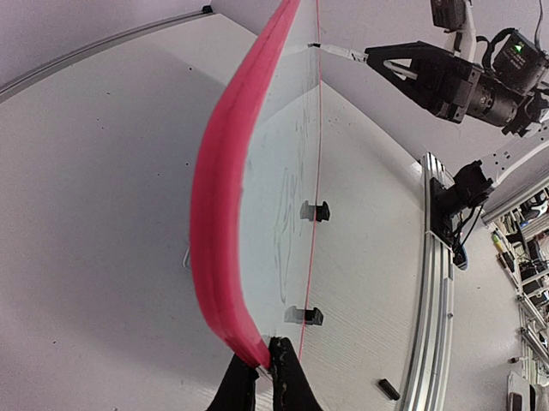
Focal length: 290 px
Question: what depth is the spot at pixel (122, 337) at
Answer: 9.2 in.

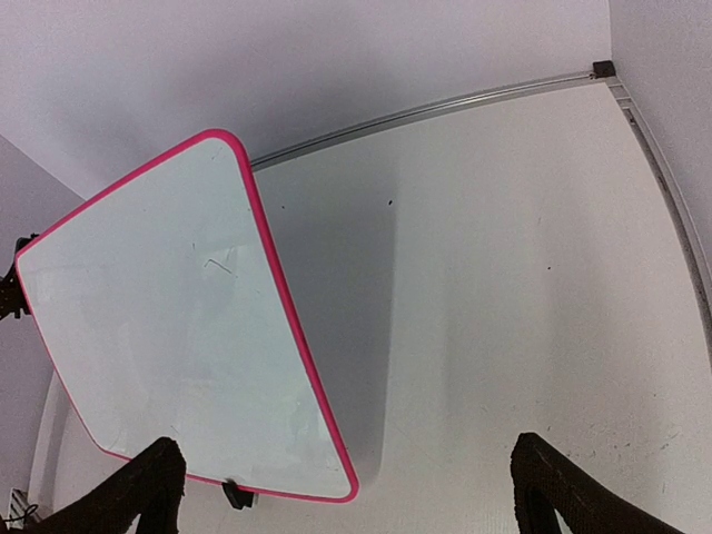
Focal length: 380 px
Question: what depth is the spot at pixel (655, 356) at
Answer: 9.3 in.

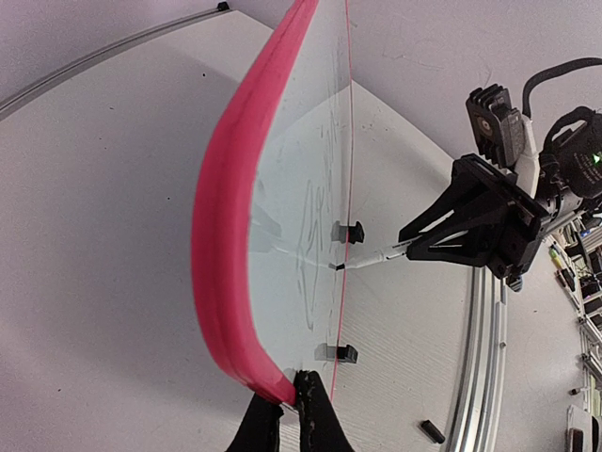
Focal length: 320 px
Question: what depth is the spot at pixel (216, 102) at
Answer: 17.7 in.

